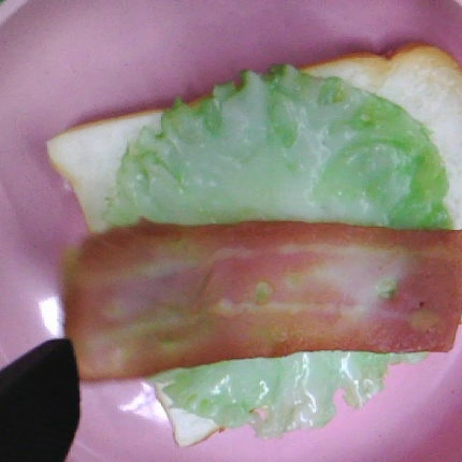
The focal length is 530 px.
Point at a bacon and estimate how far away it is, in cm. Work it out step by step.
Location: (163, 296)
Opposite edges: (262, 221), (271, 355)
Apparent size = √((271 - 262)² + (355 - 221)²) = 134 px
Physical size ≈ 4.3 cm
Depth = focal length · physical size / apparent size = 530 · 4.3 / 134 = 17.0 cm
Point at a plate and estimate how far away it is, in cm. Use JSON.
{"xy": [44, 67], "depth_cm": 15.7}
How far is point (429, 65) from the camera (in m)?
0.165
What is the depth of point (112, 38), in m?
0.161
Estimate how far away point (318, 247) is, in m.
0.163
